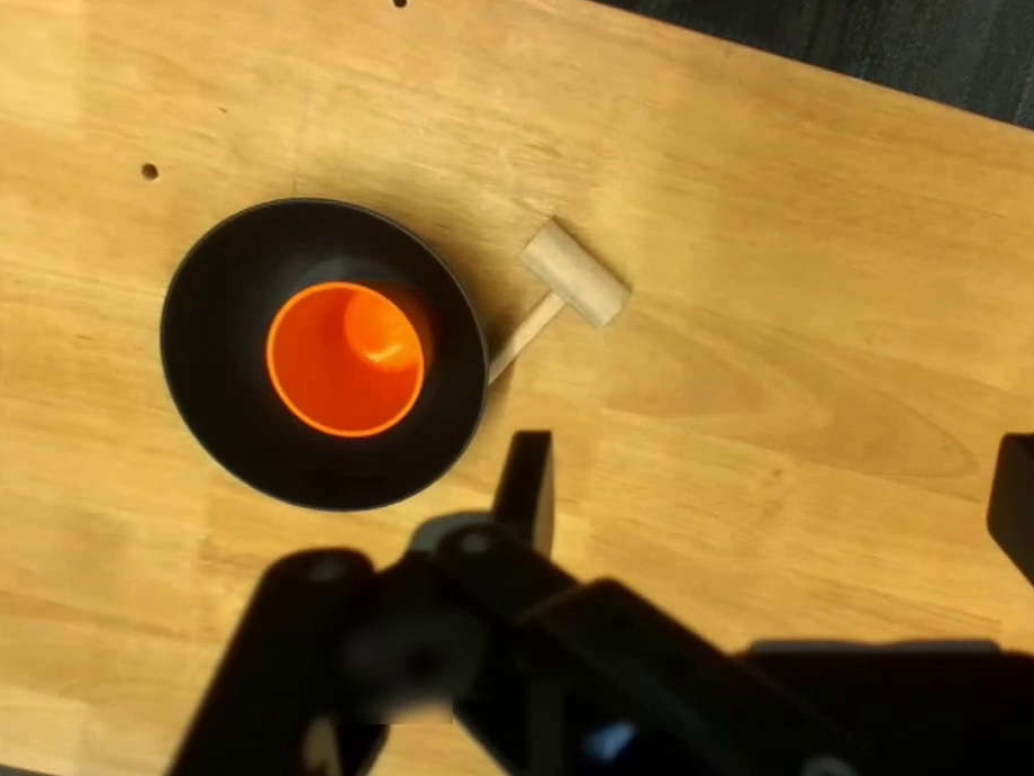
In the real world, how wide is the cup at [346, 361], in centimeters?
~8.6 cm.
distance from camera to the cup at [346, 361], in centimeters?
~48.4 cm.
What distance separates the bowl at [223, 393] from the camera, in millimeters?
~482 mm.
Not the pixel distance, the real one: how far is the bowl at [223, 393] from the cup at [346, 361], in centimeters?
~7.3 cm.
